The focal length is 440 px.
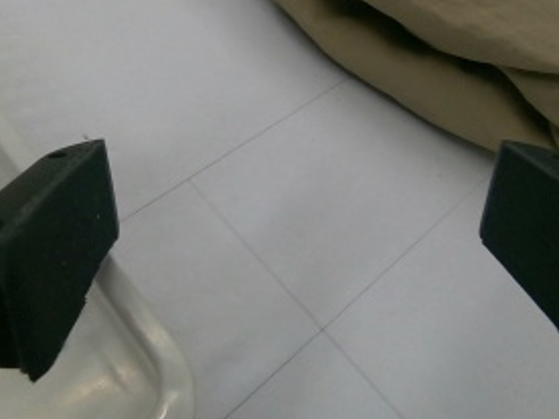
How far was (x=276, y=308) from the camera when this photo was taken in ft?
0.595

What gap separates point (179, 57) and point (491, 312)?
205 millimetres

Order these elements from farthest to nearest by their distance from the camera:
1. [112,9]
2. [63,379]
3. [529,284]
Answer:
[112,9] > [63,379] > [529,284]

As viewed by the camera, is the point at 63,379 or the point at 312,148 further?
the point at 312,148

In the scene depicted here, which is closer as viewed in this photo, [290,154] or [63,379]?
[63,379]

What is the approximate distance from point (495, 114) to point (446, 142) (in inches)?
1.13

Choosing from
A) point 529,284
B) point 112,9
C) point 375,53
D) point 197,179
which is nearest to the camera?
point 529,284

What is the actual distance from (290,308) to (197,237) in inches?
2.01

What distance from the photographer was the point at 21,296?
0.215 ft

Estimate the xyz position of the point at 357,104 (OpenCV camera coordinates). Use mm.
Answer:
(43, -58, 242)

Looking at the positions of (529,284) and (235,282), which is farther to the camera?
(235,282)

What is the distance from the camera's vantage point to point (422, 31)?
20.9 cm

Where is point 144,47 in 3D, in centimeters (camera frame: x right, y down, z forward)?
(-7.7, -9.3, 24.9)

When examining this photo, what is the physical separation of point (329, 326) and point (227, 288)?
0.146ft

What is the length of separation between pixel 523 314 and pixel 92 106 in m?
0.227

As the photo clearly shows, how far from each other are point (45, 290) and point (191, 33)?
221 mm

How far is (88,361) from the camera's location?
0.541 feet

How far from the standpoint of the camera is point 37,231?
69 mm

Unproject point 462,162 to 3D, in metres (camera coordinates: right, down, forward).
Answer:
(0.095, -0.024, 0.228)

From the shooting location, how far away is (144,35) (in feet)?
0.833

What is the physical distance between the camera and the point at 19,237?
6.5 centimetres

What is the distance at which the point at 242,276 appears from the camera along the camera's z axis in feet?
0.613

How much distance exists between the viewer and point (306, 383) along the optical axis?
168 mm
